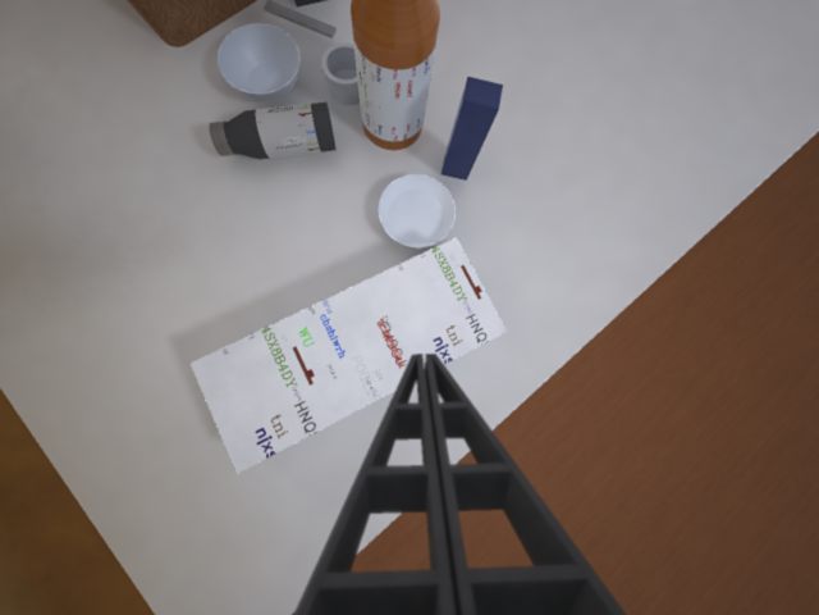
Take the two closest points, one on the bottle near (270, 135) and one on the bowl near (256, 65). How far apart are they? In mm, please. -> 15
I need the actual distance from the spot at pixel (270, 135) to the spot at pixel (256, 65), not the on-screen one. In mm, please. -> 114
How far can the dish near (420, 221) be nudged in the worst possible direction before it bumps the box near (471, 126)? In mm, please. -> 17
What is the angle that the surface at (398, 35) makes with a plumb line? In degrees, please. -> 31
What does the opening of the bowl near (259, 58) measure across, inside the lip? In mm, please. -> 78
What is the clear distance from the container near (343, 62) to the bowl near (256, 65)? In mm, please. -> 20
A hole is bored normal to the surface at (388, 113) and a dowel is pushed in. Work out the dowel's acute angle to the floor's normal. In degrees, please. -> 90
